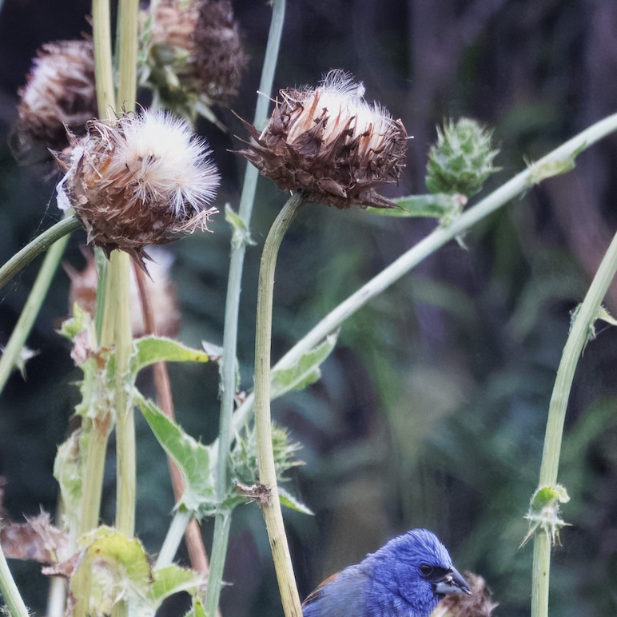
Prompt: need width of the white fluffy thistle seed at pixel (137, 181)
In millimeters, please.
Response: Maybe 61 mm.

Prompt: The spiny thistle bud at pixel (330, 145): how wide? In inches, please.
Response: Best guess: 2.5 in.

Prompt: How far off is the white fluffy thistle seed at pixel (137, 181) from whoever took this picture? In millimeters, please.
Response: Looks like 524 mm.

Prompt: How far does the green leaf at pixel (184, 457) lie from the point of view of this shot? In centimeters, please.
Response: Close to 65.9 cm.

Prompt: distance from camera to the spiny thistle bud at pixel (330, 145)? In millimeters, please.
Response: 539 mm, roughly.

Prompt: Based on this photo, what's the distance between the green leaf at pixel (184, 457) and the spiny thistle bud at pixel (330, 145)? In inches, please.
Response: Just about 7.1 in.

